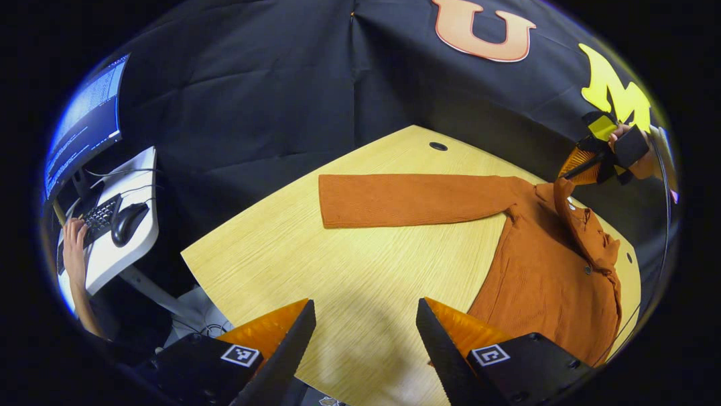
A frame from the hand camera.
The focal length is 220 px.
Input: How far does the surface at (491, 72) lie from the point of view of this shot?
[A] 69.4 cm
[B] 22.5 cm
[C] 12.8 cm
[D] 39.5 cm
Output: D
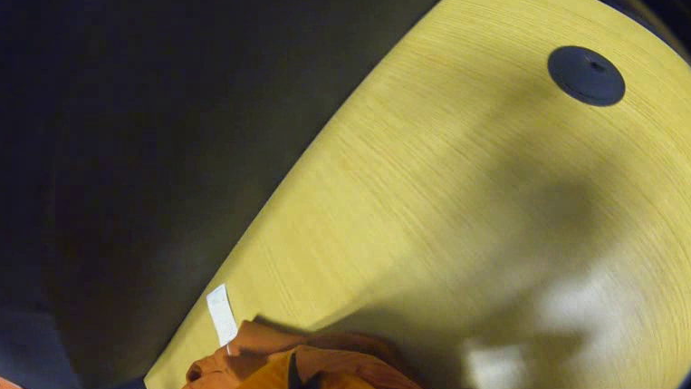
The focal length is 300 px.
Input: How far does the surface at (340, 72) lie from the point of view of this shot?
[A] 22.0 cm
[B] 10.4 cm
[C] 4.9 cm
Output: A
